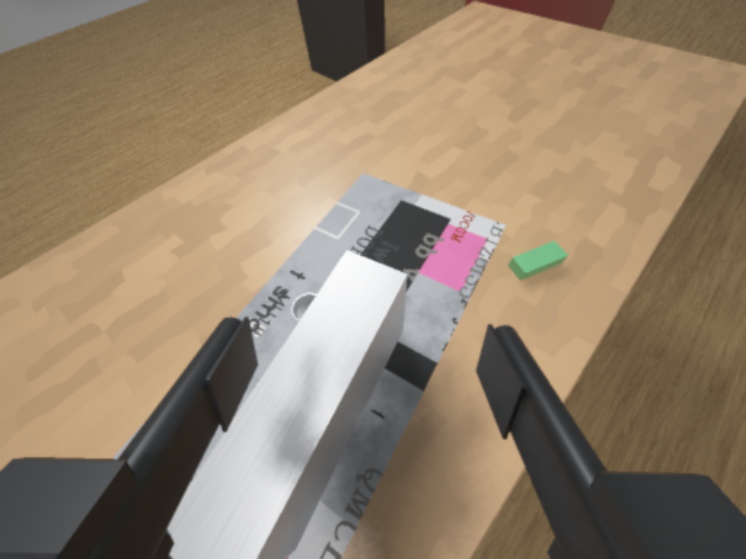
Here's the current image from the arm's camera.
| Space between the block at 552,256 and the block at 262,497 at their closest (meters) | 0.148m |
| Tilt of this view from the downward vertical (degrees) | 31° |
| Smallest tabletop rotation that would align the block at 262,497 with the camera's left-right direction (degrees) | 63° |
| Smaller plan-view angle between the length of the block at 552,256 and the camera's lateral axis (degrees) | 22° |
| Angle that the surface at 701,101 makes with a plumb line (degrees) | 90° |
